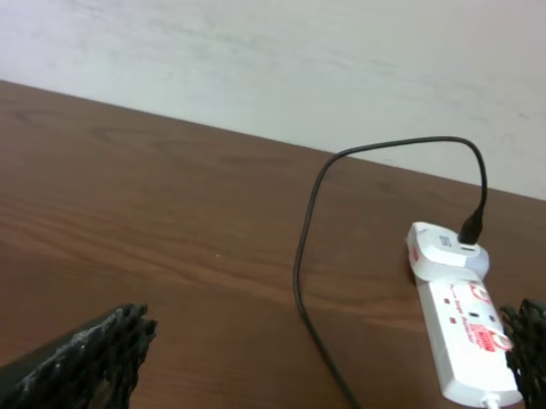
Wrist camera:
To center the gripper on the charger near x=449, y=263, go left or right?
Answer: right
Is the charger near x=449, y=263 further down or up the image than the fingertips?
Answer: up
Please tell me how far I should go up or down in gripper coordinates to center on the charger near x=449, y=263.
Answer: down 4.6 inches
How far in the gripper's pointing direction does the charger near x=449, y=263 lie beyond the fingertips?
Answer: about 8.3 inches
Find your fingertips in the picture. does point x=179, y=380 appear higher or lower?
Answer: lower
